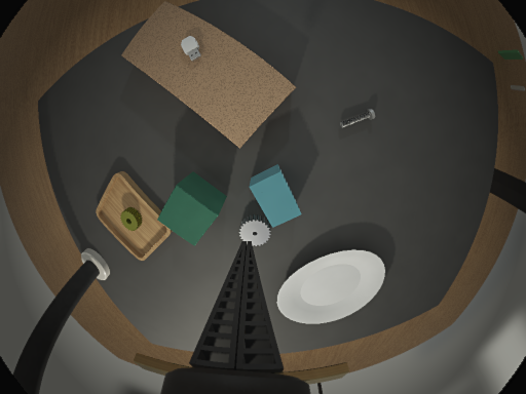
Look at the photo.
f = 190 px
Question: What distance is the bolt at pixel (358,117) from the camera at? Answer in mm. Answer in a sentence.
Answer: The z-distance from the camera to the bolt at pixel (358,117) is 216 millimetres.

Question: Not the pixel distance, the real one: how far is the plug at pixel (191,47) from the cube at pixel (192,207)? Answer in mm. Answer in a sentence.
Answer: A straight line from the plug at pixel (191,47) to the cube at pixel (192,207) would be 184 millimetres long.

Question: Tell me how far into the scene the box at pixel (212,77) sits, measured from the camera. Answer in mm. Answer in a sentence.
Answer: The range from the camera to the box at pixel (212,77) is 176 millimetres.

